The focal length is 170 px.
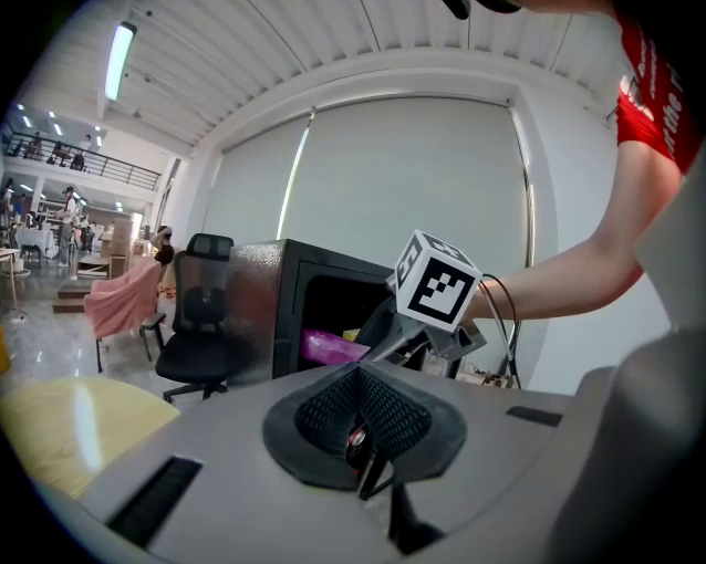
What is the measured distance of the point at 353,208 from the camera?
41.99 inches

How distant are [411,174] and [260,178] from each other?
1456mm

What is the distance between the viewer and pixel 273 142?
1.40 metres

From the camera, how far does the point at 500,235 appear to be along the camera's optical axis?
2.481 ft

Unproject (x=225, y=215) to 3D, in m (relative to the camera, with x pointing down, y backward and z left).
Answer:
(-0.795, -1.642, 1.528)

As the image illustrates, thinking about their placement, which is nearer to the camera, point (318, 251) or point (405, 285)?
point (405, 285)

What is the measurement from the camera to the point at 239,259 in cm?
29.4

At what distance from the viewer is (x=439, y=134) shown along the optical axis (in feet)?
2.77

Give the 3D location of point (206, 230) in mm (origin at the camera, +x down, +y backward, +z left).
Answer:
(-699, -1820, 2014)

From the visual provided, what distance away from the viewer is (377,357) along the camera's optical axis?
0.19 m

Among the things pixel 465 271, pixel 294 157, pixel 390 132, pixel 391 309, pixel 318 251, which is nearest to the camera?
pixel 465 271

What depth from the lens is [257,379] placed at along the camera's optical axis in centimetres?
20.3

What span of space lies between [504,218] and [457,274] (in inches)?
41.73

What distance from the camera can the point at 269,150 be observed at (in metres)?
1.41

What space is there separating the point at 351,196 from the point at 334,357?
1.10 meters

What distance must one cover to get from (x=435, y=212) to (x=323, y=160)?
956mm

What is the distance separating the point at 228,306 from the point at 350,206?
0.97 metres

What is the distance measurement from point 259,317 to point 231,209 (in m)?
2.08

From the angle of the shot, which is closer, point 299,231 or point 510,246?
point 510,246

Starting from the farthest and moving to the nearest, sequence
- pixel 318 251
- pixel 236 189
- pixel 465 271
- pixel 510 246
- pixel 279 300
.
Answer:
pixel 236 189, pixel 510 246, pixel 318 251, pixel 279 300, pixel 465 271

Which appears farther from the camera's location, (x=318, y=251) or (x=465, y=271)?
(x=318, y=251)

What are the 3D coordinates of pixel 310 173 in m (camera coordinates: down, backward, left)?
(-0.888, -1.201, 0.349)

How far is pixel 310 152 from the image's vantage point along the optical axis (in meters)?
1.21
